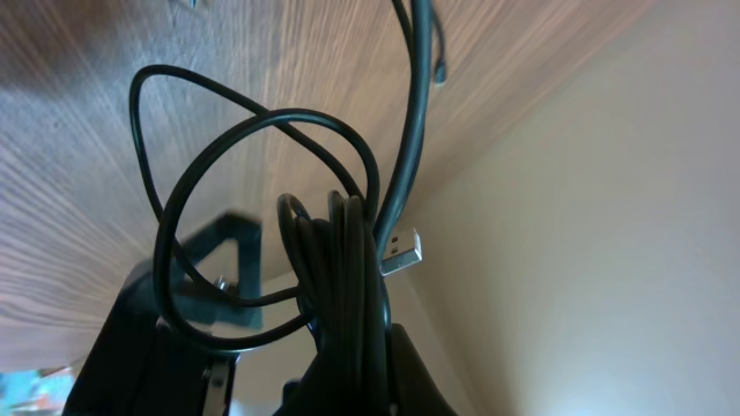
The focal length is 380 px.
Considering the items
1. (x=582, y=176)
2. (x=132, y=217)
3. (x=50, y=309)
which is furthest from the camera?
(x=582, y=176)

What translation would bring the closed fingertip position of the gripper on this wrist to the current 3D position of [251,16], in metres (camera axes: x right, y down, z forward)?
(-0.050, -0.117, 0.065)

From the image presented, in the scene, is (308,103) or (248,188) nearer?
(308,103)

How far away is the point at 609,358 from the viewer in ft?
1.86

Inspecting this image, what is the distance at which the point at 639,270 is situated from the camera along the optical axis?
47.6cm

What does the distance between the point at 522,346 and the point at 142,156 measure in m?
0.75

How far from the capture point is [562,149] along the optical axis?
0.51 metres

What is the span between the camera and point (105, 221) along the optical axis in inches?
10.57

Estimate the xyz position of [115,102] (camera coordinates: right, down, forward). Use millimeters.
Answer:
(-116, -49, 169)

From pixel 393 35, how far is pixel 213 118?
115 mm

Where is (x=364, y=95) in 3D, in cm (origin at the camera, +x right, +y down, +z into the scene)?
(-0.4, -8.2, 27.1)

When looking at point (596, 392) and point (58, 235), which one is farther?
point (596, 392)

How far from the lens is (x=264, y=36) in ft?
0.57

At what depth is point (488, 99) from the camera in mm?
410

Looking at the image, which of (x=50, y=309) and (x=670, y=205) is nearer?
(x=50, y=309)

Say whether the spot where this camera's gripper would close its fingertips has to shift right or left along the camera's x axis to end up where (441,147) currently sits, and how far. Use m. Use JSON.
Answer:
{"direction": "right", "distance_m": 0.094}

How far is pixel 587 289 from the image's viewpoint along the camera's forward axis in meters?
0.56

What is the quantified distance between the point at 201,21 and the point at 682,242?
51.5 centimetres

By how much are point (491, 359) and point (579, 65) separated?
0.67 m

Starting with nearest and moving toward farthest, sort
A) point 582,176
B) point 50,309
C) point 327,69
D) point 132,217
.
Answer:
point 327,69
point 132,217
point 50,309
point 582,176

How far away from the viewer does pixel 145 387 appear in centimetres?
15.6

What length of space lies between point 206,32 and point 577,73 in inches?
17.59

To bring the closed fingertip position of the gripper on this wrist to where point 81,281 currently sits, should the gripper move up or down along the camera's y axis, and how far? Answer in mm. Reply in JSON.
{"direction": "down", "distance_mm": 35}

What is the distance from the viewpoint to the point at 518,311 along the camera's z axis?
71.6 cm

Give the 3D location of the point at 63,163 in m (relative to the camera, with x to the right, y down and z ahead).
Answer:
(-0.158, -0.023, 0.191)

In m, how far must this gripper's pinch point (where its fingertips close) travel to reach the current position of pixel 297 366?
0.87

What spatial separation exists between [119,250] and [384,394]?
341 millimetres
